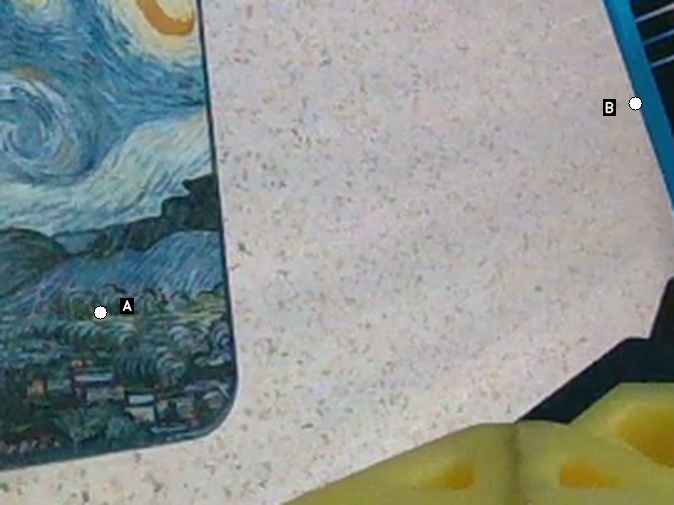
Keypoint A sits 9.0 inches from the camera.
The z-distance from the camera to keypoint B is 25.7 inches.
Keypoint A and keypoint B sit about 20.1 inches from each other.
